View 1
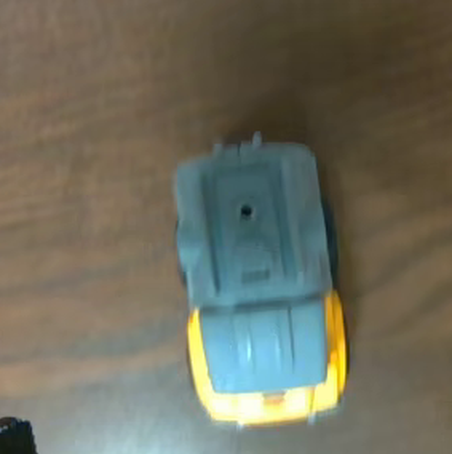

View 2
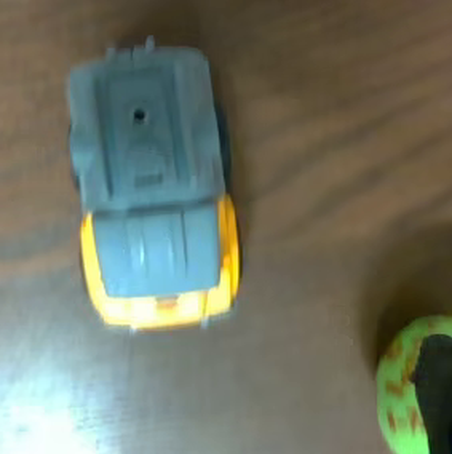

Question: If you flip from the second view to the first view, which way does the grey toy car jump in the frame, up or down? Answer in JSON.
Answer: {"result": "down"}

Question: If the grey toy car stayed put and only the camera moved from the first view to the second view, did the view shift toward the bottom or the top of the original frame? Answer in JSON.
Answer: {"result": "the bottom"}

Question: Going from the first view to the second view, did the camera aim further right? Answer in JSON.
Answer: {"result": "yes"}

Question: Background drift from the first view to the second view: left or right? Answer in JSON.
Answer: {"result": "left"}

